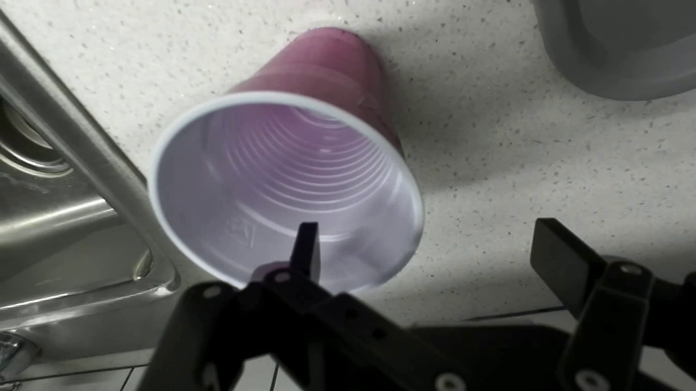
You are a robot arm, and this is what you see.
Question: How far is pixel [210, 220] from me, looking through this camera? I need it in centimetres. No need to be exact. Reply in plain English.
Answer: The z-distance from the camera to pixel [210, 220] is 16 centimetres.

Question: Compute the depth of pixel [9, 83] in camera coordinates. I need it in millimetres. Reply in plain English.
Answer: Seen from the camera, pixel [9, 83] lies at a depth of 247 millimetres.

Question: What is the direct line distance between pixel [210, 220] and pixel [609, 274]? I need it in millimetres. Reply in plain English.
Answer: As the crow flies, pixel [210, 220] to pixel [609, 274] is 140 millimetres.

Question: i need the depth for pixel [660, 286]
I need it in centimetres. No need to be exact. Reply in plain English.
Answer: Along the camera's viewing axis, pixel [660, 286] is 11 centimetres out.

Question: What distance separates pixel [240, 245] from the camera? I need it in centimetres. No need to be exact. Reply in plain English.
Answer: The camera is separated from pixel [240, 245] by 17 centimetres.

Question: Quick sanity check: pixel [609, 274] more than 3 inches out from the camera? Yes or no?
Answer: yes

